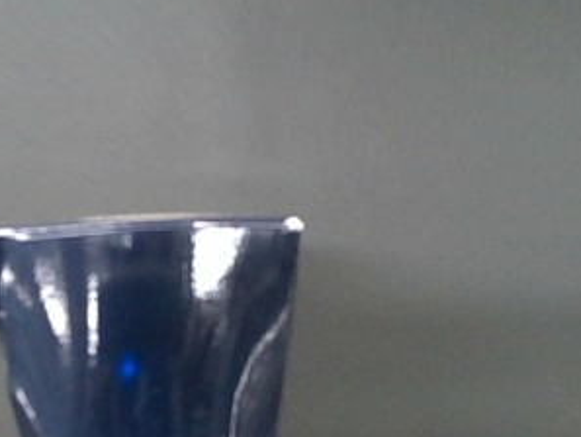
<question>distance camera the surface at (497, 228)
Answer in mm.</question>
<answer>About 329 mm.</answer>
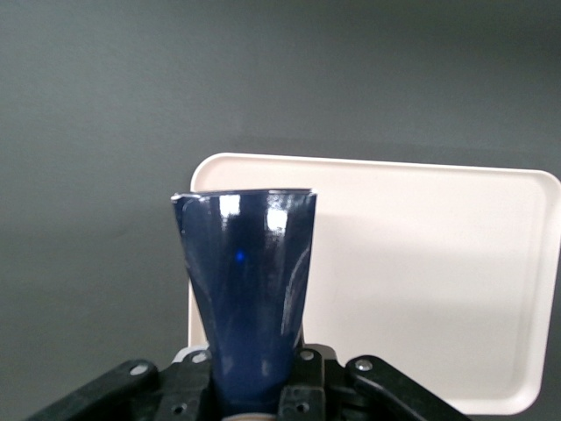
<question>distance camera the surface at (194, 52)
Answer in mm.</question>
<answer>About 304 mm.</answer>
